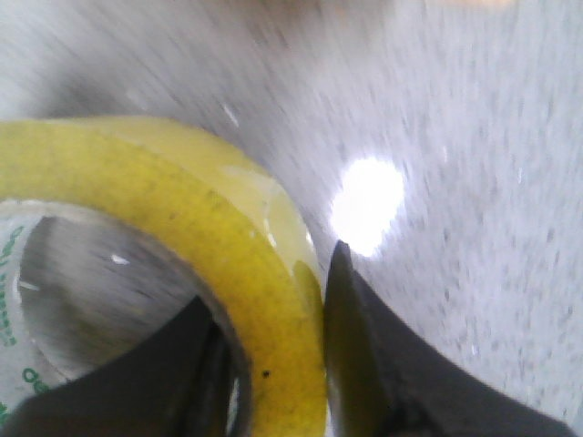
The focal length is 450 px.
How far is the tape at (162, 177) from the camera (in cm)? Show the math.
Physical size ≈ 7.0 cm
Opposite edges: (63, 120), (323, 364)
Size in pixels = √((323 − 63)² + (364 − 120)²) = 357 px
Depth = focal length × physical size ÷ size in pixels = 450 × 7.0 ÷ 357 = 8.8 cm
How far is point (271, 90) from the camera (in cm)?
16.5
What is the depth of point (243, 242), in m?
0.087
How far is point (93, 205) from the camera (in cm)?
8.1
